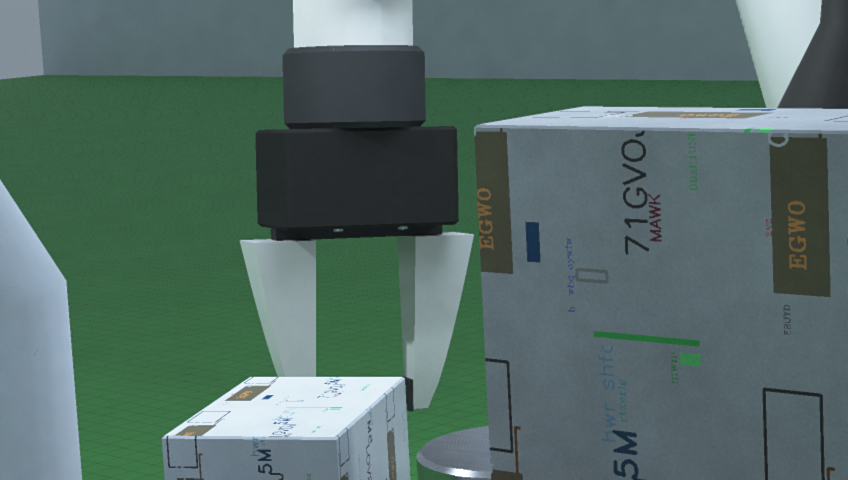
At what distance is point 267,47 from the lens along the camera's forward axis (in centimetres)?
527.4

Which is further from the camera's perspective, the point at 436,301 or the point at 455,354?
the point at 455,354

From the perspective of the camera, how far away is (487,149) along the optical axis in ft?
1.887

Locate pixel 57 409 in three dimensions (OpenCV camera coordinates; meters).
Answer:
(-0.099, 0.046, 0.538)

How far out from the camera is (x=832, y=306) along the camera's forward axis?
0.514 m

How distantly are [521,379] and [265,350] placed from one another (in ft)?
3.491

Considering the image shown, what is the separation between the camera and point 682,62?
172.12 inches

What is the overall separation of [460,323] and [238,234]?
66.9 cm

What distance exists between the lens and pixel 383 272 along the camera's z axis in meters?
1.992

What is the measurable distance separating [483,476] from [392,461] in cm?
7.0

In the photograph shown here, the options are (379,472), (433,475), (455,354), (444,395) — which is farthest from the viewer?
(455,354)

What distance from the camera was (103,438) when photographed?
135.8cm

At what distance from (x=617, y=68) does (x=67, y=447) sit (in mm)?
4012

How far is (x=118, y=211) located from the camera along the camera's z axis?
2.593m

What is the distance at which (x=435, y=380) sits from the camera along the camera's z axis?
1.028m

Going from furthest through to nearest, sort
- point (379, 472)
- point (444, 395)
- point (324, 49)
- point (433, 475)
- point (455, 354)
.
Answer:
point (455, 354) > point (444, 395) > point (324, 49) > point (433, 475) > point (379, 472)

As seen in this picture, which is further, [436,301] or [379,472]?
[436,301]

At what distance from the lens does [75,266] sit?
7.021ft

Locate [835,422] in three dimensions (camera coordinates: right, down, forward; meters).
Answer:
(0.107, 0.047, 0.519)

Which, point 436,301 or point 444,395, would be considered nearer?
point 436,301

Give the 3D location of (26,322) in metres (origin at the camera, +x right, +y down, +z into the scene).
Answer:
(-0.104, 0.022, 0.525)

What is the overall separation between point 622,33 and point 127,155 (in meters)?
1.507

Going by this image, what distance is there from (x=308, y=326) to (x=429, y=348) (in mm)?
66
